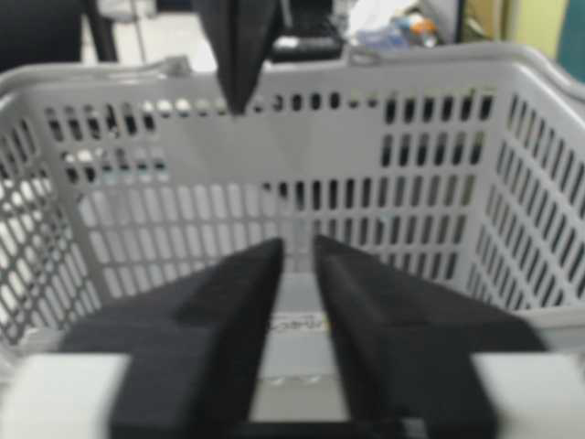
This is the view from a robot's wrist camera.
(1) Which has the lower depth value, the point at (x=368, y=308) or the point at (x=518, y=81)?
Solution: point at (x=368, y=308)
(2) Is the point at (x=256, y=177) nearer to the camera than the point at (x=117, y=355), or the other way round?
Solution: point at (x=117, y=355)
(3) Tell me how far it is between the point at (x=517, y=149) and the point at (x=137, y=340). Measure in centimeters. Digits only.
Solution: 37.6
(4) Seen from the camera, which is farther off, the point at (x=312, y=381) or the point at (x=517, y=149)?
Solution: point at (x=517, y=149)
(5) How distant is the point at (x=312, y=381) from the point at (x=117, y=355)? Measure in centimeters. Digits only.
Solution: 17.0
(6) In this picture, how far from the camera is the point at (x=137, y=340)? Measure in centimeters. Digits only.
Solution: 8.2
